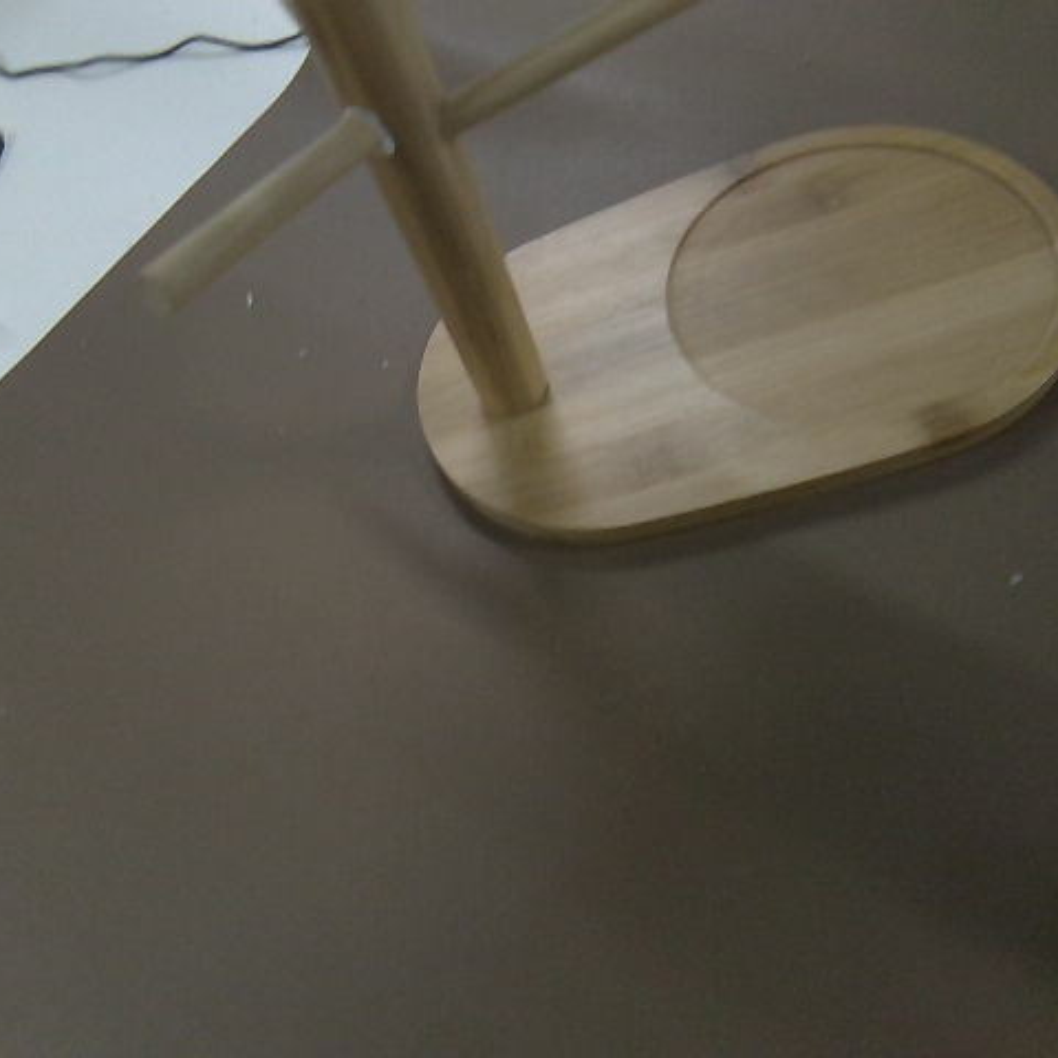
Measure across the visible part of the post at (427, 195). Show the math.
Real size ≈ 2.2 cm
Endpoints: (395, 212), (472, 174)
Size in the image = √((472 - 395)² + (212 - 174)²) = 86 px
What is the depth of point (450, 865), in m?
0.29
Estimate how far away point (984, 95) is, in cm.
36.5
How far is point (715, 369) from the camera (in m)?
0.34
